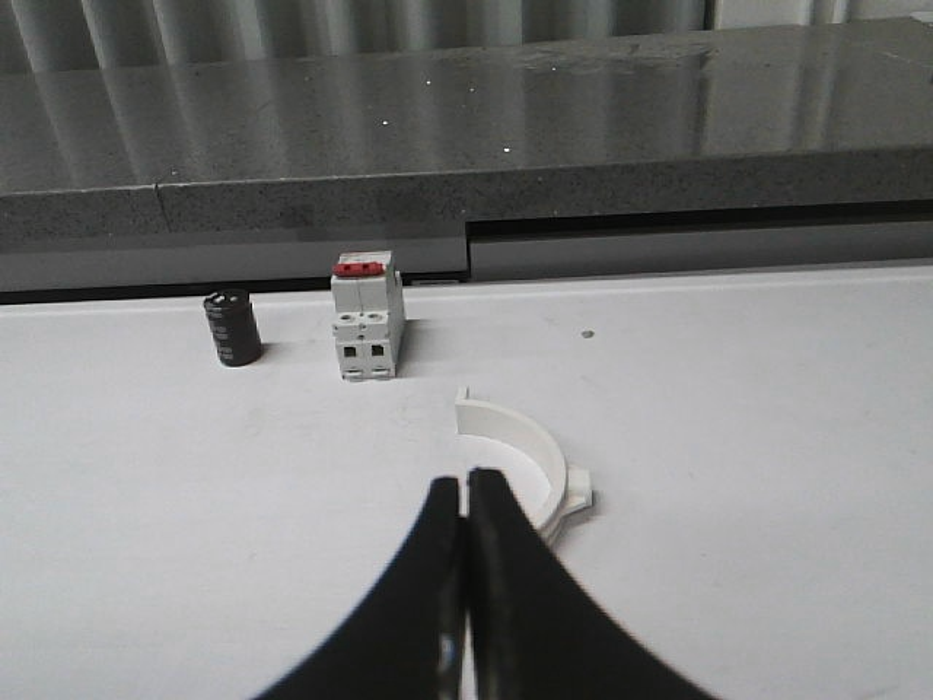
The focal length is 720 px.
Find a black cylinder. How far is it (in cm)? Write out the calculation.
Position in the image: (228, 306)
Endpoints: (224, 291), (242, 364)
Apparent span = √((242 - 224)² + (364 - 291)²) = 75 px
Real span ≈ 5.1 cm
Distance from the camera = focal length · real span / apparent span = 720 · 5.1 / 75 = 49.0 cm
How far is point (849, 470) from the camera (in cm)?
36.6
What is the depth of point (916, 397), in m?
0.414
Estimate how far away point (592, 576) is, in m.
0.319
